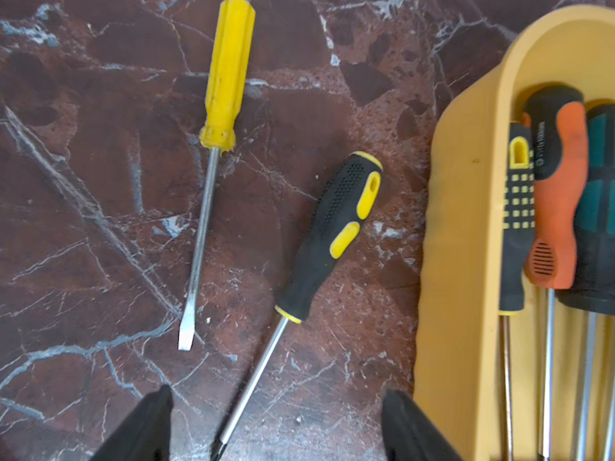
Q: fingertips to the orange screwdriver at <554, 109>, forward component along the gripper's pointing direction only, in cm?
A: 12.5 cm
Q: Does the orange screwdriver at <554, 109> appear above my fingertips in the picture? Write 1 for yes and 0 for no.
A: 1
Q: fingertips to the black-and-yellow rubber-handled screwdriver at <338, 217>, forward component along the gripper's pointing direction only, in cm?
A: 8.5 cm
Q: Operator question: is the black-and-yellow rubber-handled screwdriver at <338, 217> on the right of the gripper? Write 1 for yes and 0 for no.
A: 1
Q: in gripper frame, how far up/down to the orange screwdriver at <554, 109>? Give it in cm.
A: up 4.7 cm
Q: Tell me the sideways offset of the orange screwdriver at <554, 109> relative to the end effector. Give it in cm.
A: right 14.6 cm
